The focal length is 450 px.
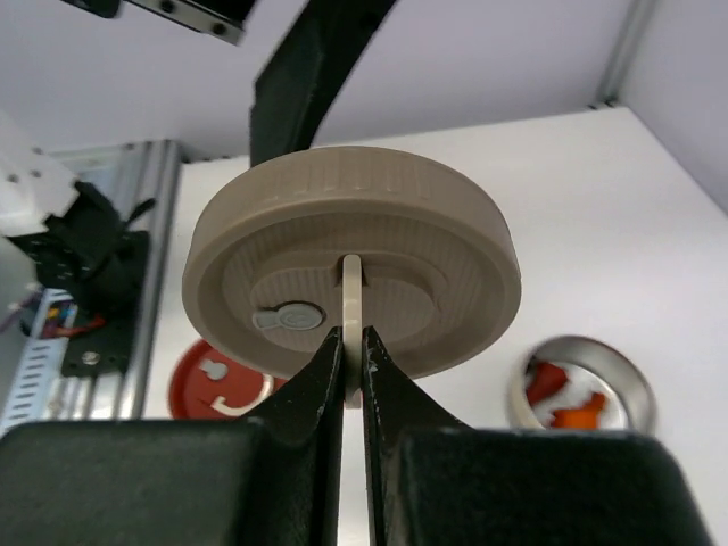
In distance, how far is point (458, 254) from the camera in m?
0.14

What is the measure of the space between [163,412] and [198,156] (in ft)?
1.52

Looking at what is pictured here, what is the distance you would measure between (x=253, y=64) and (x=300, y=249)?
1.976ft

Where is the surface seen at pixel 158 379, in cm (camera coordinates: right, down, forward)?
(-21.2, 10.6, 45.7)

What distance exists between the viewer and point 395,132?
0.77m

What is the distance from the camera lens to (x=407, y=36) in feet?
2.11

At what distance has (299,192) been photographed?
0.362 ft

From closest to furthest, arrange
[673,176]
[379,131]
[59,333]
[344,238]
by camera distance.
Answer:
[344,238], [59,333], [673,176], [379,131]

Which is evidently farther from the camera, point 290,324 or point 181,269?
point 181,269

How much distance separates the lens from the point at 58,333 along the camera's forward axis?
49.0 cm

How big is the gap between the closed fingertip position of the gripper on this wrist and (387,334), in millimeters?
24

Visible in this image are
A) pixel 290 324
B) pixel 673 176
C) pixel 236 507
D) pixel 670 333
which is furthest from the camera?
pixel 673 176

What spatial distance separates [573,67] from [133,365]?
30.56 inches

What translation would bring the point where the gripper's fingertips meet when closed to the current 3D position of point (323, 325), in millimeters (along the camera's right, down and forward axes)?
(-11, -2, 18)

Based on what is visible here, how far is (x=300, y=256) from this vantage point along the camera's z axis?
0.461 feet

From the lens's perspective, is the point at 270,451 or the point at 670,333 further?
the point at 670,333

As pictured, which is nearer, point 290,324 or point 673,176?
point 290,324

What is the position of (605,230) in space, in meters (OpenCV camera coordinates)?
(0.297, -0.057, 0.543)

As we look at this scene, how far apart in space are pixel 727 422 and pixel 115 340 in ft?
1.98

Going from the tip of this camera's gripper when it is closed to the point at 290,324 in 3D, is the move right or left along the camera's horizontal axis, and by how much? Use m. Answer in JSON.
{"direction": "left", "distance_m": 0.023}

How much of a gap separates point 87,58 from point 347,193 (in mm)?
679

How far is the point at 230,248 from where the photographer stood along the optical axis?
0.14 m

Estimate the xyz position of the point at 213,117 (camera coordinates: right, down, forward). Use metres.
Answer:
(-0.237, -0.250, 0.698)

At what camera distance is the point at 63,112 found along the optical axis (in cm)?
65.5

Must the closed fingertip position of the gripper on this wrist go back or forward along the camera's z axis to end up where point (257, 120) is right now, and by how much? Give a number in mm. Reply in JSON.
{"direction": "forward", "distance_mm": 27}

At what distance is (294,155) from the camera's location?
11.9 cm

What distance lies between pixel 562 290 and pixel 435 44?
413mm
